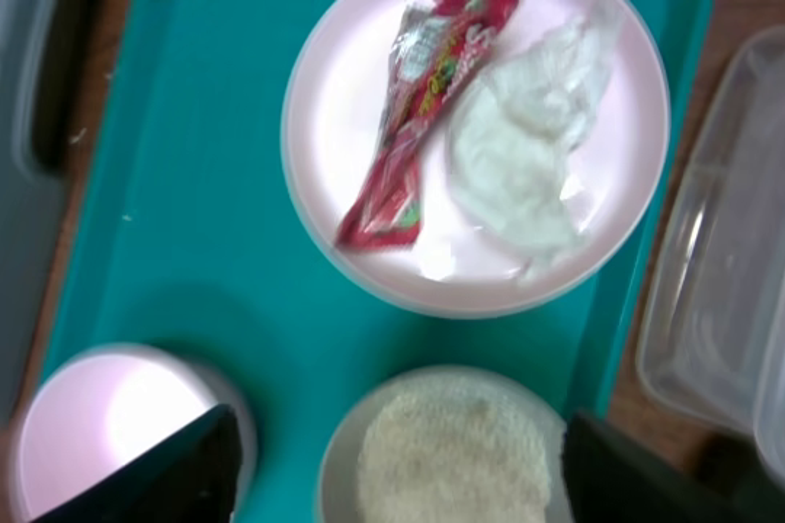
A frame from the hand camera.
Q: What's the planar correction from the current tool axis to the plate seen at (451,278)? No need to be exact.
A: right 0.03m and down 0.04m
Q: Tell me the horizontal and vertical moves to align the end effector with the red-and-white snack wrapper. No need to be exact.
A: right 0.02m and up 0.07m
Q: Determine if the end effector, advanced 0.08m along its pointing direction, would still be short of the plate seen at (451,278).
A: yes
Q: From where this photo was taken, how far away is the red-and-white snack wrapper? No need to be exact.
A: 0.21m
